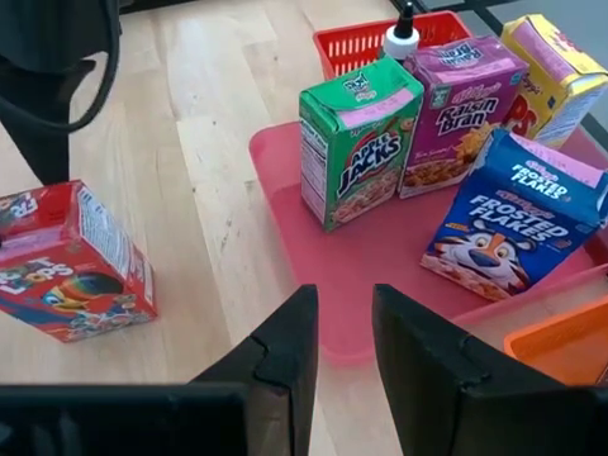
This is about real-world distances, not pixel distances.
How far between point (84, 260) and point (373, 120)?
0.19 metres

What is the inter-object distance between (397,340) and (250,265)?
25.6 centimetres

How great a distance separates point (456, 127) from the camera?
30.0cm

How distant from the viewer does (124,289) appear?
258 mm

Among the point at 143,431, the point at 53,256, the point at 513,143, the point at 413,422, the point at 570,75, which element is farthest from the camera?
the point at 570,75

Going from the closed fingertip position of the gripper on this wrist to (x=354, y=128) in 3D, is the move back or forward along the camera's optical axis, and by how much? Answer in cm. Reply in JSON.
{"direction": "forward", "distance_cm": 14.4}

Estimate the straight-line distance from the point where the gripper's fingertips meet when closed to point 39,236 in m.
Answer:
0.17

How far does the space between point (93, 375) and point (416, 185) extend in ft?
0.94

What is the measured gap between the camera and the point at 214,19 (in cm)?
50.7

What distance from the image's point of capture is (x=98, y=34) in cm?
16.2

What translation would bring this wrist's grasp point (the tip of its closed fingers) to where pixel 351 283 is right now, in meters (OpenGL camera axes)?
(0.027, -0.024, -0.215)

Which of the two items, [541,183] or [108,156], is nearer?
[541,183]

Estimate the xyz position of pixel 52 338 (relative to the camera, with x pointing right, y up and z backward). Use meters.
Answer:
(-0.185, -0.082, -0.300)

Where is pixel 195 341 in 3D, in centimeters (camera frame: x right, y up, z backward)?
(-7.9, -8.3, -30.0)

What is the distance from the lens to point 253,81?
44.7 centimetres

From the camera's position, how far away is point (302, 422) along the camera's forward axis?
0.07 meters

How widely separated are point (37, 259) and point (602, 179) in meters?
0.30

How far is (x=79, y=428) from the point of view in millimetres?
36

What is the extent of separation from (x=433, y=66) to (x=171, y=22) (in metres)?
0.37

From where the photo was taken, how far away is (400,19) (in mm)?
323

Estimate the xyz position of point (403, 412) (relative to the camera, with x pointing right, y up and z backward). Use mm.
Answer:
(20, -37, -83)

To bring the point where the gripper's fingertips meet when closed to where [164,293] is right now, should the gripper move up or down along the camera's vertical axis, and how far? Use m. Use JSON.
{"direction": "down", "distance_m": 0.032}

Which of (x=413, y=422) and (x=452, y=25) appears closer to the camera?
(x=413, y=422)

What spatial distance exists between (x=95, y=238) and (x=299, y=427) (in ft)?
0.63

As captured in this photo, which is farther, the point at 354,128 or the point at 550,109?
the point at 550,109

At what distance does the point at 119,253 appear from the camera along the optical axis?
250mm

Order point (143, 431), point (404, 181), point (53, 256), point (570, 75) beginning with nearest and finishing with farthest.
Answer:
point (143, 431) < point (53, 256) < point (570, 75) < point (404, 181)
